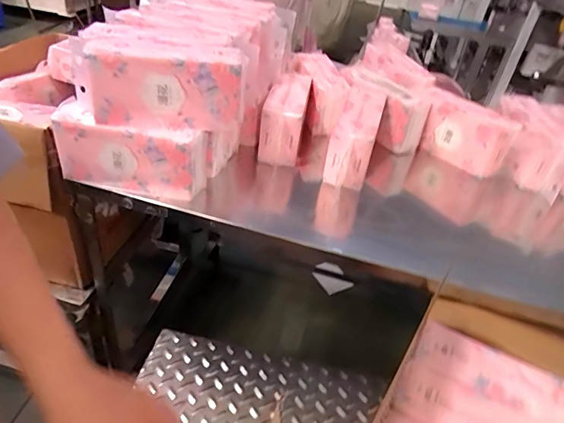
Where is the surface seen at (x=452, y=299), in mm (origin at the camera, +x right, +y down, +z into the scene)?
(288, 148, 715)

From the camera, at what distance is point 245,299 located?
5.959 feet

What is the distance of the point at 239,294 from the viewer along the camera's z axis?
1.822 m

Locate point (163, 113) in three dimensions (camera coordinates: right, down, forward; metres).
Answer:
(-0.206, -0.169, 0.732)

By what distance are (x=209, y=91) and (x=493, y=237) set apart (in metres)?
0.767

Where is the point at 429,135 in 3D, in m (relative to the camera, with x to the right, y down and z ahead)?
(0.360, -0.187, 1.037)

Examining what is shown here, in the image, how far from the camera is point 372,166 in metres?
1.126

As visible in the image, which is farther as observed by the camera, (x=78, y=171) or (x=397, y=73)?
(x=397, y=73)

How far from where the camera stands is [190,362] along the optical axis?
2.862ft

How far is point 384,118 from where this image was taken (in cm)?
101.5

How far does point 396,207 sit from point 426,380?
0.621 metres

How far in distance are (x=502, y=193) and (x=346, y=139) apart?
1.379ft

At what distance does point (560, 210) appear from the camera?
95.2 cm

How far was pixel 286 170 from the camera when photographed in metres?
0.956

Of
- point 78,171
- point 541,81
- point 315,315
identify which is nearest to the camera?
point 78,171

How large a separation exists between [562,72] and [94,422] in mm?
2639

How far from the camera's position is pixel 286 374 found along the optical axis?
87.1 centimetres

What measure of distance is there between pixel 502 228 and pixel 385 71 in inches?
19.96

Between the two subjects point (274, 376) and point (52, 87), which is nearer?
point (274, 376)

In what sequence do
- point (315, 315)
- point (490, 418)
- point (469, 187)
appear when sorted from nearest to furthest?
point (490, 418) → point (469, 187) → point (315, 315)

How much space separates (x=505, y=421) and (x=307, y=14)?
6.239 feet

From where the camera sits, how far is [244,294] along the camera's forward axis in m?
1.823

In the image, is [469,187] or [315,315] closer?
[469,187]
